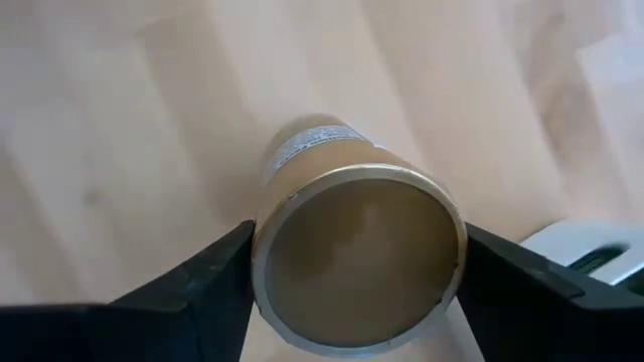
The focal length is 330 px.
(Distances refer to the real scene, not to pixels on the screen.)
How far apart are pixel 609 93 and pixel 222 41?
283 millimetres

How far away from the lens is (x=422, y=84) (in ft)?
0.733

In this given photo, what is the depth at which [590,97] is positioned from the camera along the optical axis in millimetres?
241

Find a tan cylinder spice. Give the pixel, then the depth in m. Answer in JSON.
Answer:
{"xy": [357, 252], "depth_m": 0.085}

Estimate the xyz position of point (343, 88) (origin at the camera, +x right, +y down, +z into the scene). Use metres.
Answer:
(0.015, -0.061, 0.216)

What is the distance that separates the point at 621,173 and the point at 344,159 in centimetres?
27.5

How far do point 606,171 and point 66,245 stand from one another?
377mm

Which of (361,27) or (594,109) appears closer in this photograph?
(361,27)

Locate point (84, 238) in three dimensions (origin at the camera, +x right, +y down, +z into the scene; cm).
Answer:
(-14.6, 3.6, 19.8)

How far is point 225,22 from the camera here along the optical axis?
8.10 inches

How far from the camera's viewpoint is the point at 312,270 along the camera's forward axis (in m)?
0.085

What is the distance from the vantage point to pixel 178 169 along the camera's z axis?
20.4 cm

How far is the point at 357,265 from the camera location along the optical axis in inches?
3.40

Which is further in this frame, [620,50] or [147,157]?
[620,50]

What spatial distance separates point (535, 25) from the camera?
23.4 centimetres

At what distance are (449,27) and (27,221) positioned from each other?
11.75 inches

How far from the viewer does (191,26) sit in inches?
8.00
